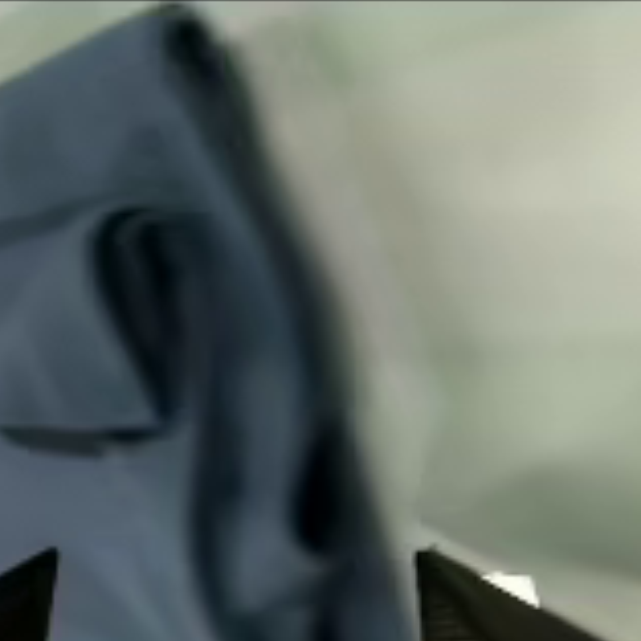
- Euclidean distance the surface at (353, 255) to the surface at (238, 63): 3.9 cm
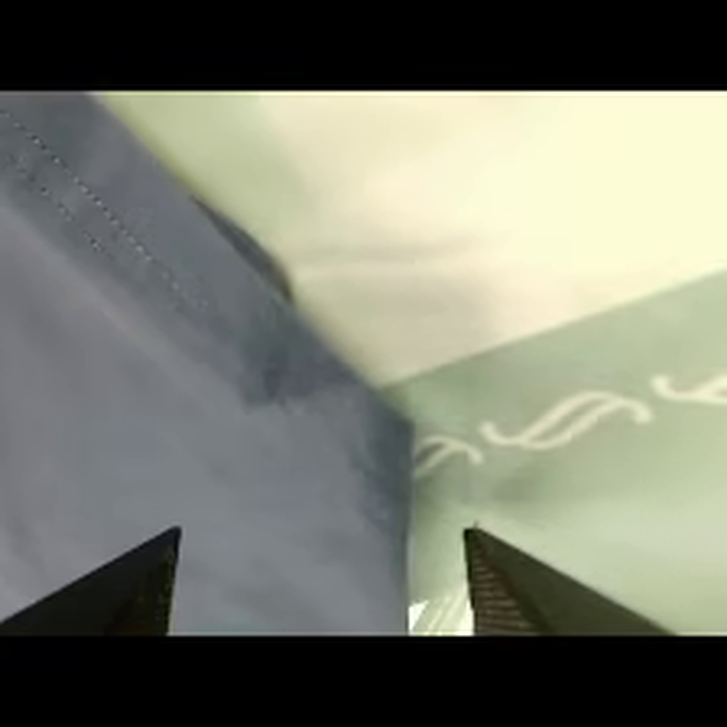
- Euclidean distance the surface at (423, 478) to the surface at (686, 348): 7.2 cm
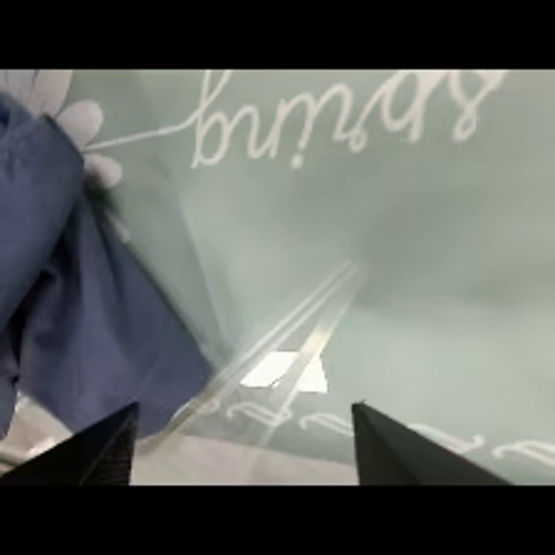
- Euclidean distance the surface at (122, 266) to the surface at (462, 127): 13.9 cm
